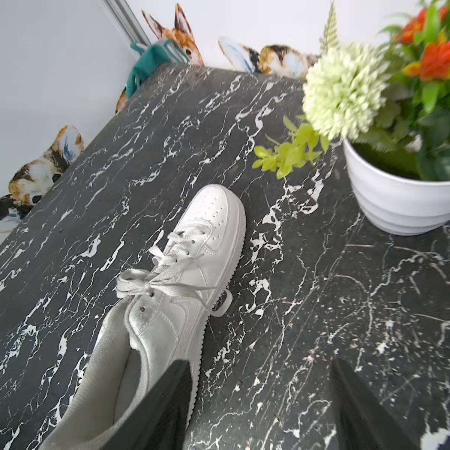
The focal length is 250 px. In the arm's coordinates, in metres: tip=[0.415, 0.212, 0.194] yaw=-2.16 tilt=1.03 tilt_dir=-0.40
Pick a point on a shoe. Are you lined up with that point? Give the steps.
Shoe: pixel (151, 333)
Going straight down, the gripper lands at: (314, 383)
Offset right in the image ≈ -0.128 m
Offset up in the image ≈ 0.032 m
Image right, in the arm's axes = (cos(yaw), sin(yaw)) = (cos(-2.16), sin(-2.16)) = (-0.556, -0.831)
Image up, in the arm's axes = (-sin(yaw), cos(yaw)) = (0.831, -0.556)
Move = offset right * image right + offset up * image up = -0.128 * (-0.556, -0.831) + 0.032 * (0.831, -0.556) = (0.098, 0.089) m
New position = tip + move = (0.415, 0.212) + (0.098, 0.089) = (0.513, 0.301) m
Distance to move = sqrt(0.098^2 + 0.089^2) = 0.132 m
Lined up (within 0.02 m)? 0.132 >= 0.02, so no
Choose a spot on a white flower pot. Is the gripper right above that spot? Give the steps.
White flower pot: pixel (406, 207)
Going straight down, the gripper lands at: (314, 383)
Offset right in the image ≈ 0.095 m
Offset up in the image ≈ 0.114 m
Image right, in the arm's axes = (cos(yaw), sin(yaw)) = (cos(-2.16), sin(-2.16)) = (-0.556, -0.831)
Image up, in the arm's axes = (-sin(yaw), cos(yaw)) = (0.831, -0.556)
Move = offset right * image right + offset up * image up = 0.095 * (-0.556, -0.831) + 0.114 * (0.831, -0.556) = (0.042, -0.142) m
New position = tip + move = (0.415, 0.212) + (0.042, -0.142) = (0.457, 0.070) m
Distance to move = sqrt(0.042^2 + (-0.142)^2) = 0.148 m
Lined up (within 0.02 m)? 0.148 >= 0.02, so no
